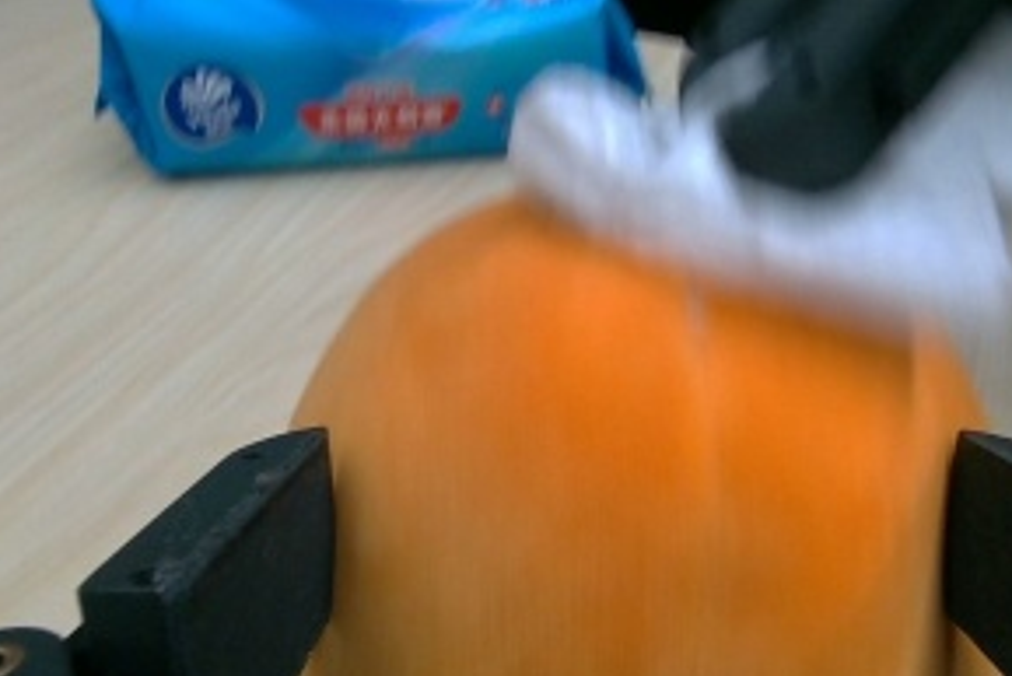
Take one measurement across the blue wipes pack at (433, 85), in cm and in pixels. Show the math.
Physical span ≈ 20.3 cm
Endpoints: (103, 85), (642, 85)
Span in the image = 642 - 103 = 539 px
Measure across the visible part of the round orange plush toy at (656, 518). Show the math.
Physical span ≈ 6.9 cm
Endpoints: (341, 518), (940, 518)
Span in the image = 940 - 341 = 599 px
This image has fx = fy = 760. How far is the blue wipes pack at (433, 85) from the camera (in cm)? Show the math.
Distance from the camera = focal length * physical span / span in the image = 760 * 20.3 / 539 = 28.6 cm
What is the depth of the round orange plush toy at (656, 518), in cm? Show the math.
Distance from the camera = focal length * physical span / span in the image = 760 * 6.9 / 599 = 8.8 cm
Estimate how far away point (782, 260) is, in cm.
9.1
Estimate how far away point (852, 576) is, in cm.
8.9
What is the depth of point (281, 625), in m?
0.08
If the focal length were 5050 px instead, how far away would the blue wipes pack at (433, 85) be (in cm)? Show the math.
Distance from the camera = focal length * physical span / span in the image = 5050 * 20.3 / 539 = 190.2 cm
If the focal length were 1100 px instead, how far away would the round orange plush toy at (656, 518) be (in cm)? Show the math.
Distance from the camera = focal length * physical span / span in the image = 1100 * 6.9 / 599 = 12.7 cm
